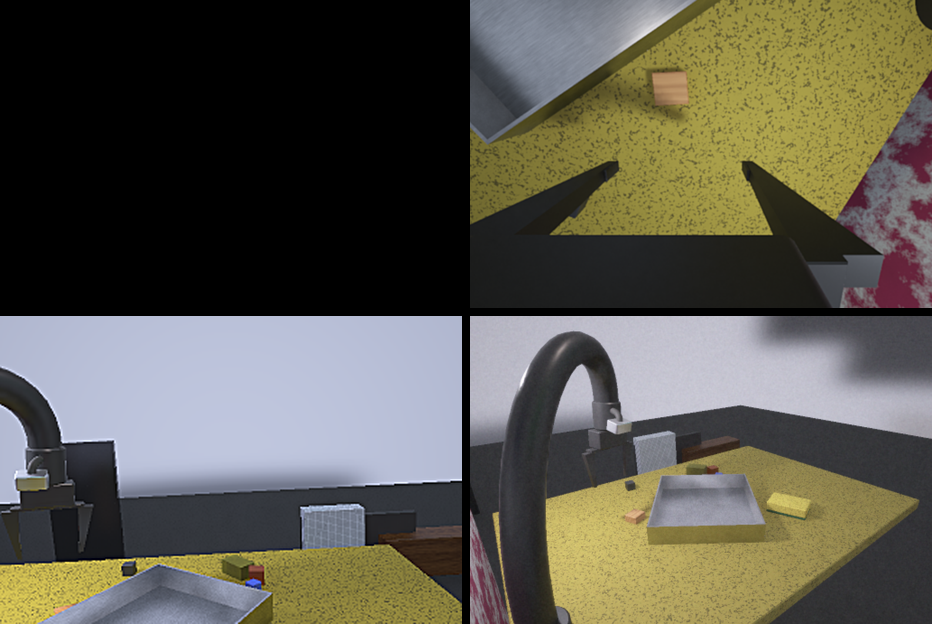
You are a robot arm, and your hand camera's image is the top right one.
Q1. How far ahead of the fingertips is the block @ [670, 87], measured along the gripper's pointing direction?
[1] 1.9 inches
[2] 3.2 inches
A1. 2

Q2. How far does the block @ [670, 87] sit to either side of the jaws?
[1] right by 0.8 inches
[2] left by 0.8 inches
A2. 2

Q3. In this wrist-cam shot, should you move up or down to point straight at the block @ [670, 87]?
[1] up
[2] down
A3. 1

